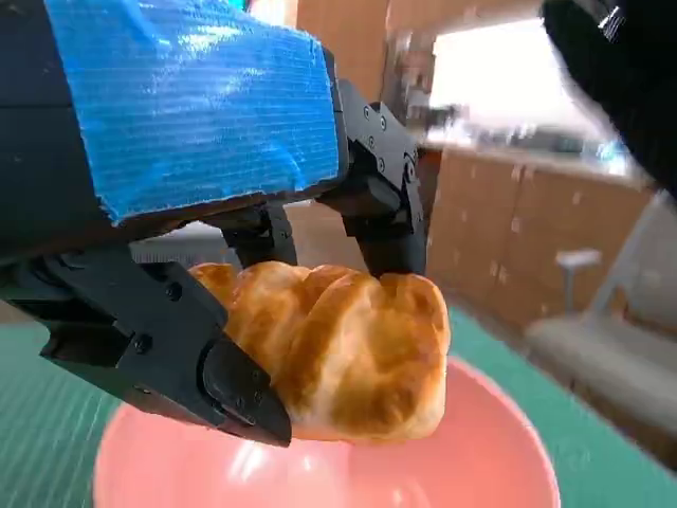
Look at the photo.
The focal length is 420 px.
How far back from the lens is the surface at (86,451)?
27.6 centimetres.
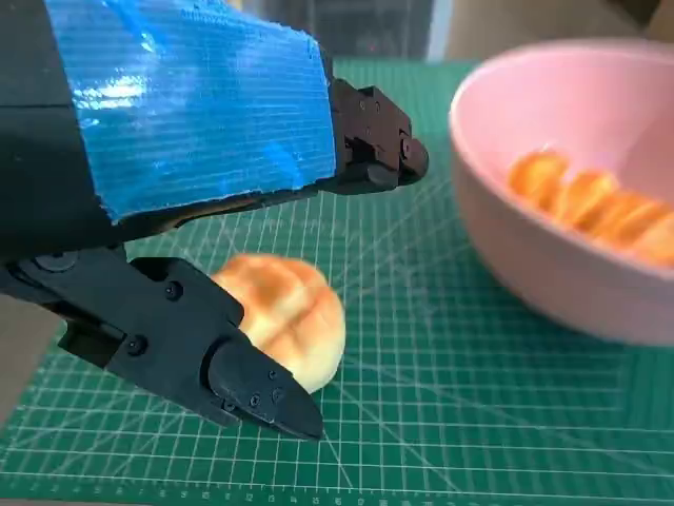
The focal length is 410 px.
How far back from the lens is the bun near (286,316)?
18.5 centimetres.
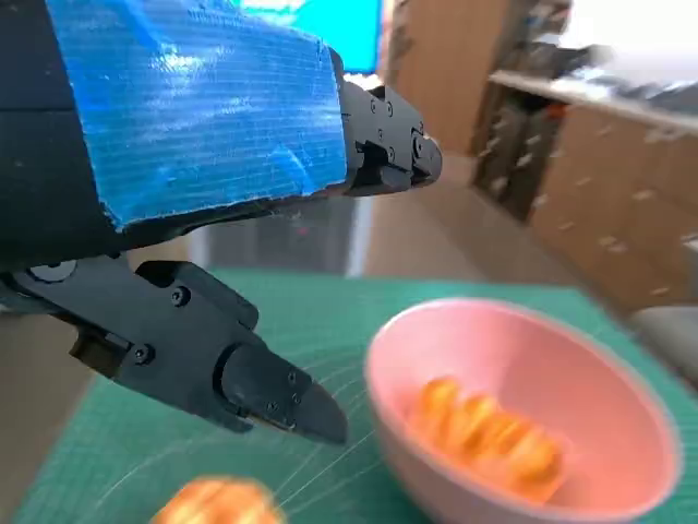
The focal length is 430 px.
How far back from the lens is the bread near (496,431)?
29.7 centimetres.
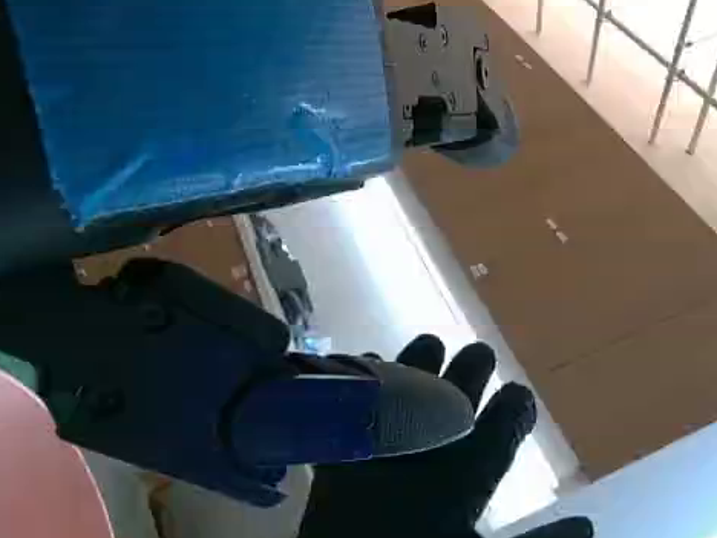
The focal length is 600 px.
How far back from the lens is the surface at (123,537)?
124.0 centimetres.
